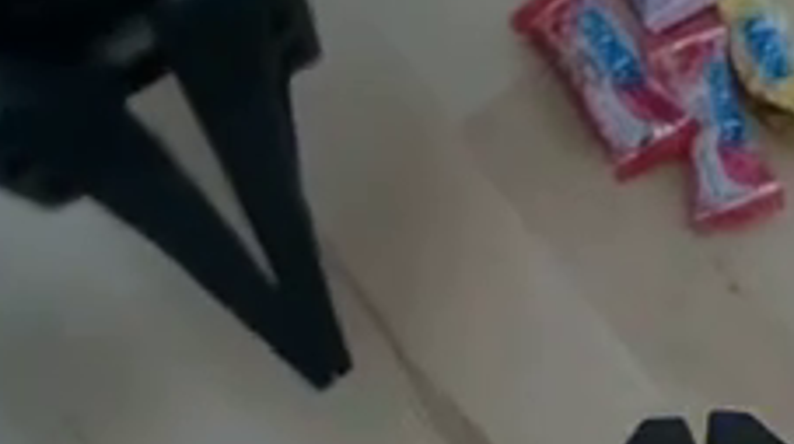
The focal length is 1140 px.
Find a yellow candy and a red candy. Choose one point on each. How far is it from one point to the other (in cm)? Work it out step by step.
Yellow candy: at (760, 29), depth ≈ 32.3 cm
Red candy: at (739, 197), depth ≈ 31.1 cm
Difference across the image ≈ 4.9 cm
Depth difference = 32.3 − 31.1 = 1.2 cm
Straight-line distance = √(difference across the image² + depth difference²) = √(4.9² + 1.2²) = 5.0 cm
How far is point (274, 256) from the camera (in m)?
0.22
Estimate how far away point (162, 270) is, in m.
0.30
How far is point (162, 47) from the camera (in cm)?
21.4
